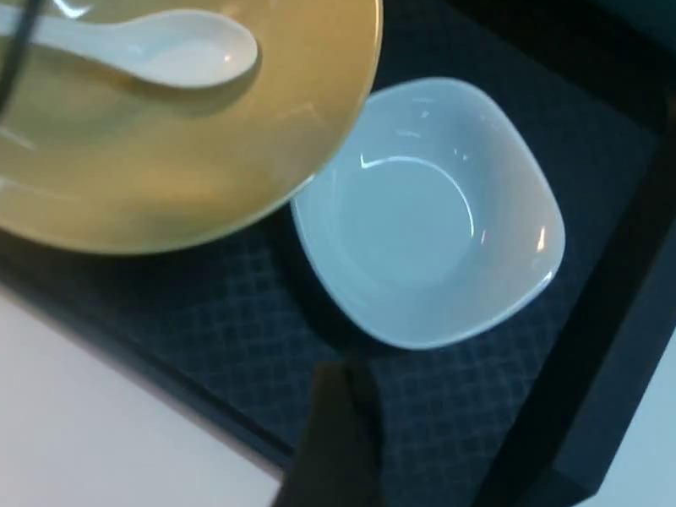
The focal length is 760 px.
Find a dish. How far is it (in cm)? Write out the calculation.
Position in the image: (433, 236)
Edge pixels: (320, 279), (529, 152)
Span in pixels = sqrt((529 - 320)^2 + (279 - 152)^2) = 245 px
Actual span ≈ 12.9 cm
Distance from the camera = focal length * actual span / span in pixels = 760 * 12.9 / 245 = 40.0 cm
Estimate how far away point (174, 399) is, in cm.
37.2
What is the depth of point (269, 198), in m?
0.32
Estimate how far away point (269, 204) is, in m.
0.32
